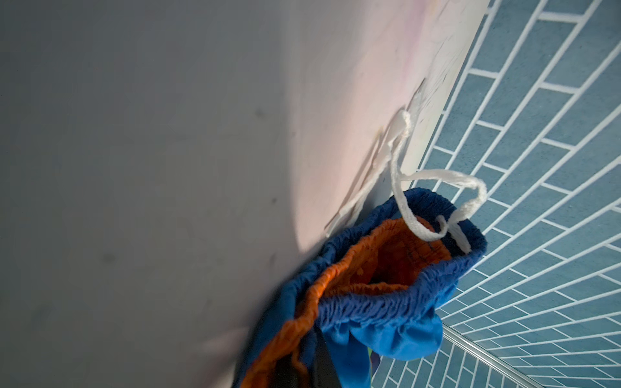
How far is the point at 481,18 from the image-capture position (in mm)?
229

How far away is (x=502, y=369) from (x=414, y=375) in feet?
0.990

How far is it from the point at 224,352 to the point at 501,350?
1.029 meters

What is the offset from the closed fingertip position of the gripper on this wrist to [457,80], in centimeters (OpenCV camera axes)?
(22.9, -23.0, 22.7)

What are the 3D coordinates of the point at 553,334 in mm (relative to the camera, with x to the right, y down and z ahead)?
(623, 286, 536)

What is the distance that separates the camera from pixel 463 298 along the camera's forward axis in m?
0.665

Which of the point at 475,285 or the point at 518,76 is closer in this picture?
the point at 518,76

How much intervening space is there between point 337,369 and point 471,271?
0.637m

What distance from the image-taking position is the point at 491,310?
0.621 meters

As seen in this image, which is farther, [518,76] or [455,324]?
[455,324]

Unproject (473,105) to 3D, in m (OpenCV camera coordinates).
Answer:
(0.257, -0.147, 0.328)

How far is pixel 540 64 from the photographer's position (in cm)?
26.2

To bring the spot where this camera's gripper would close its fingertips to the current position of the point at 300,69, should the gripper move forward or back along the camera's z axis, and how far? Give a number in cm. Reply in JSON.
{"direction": "back", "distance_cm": 5.2}

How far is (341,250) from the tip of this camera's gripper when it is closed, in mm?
42

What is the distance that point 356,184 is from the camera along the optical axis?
0.115 meters

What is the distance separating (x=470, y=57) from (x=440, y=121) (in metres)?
0.093

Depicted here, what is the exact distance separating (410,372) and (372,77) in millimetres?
1024

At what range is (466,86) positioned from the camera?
31.8 centimetres

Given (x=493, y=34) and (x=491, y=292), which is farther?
(x=491, y=292)

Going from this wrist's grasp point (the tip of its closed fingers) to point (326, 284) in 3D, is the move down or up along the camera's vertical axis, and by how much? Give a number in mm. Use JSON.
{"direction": "up", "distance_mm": 23}

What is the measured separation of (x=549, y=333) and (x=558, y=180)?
458 millimetres

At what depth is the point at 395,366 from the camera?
81.9cm

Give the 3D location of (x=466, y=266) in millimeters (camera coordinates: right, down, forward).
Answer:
(87, 28, 115)

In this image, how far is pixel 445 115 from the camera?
36.1cm

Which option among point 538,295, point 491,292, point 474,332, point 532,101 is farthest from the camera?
point 474,332

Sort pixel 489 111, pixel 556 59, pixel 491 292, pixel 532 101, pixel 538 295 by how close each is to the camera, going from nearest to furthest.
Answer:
pixel 556 59 → pixel 532 101 → pixel 489 111 → pixel 538 295 → pixel 491 292

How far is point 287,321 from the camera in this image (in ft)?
0.235
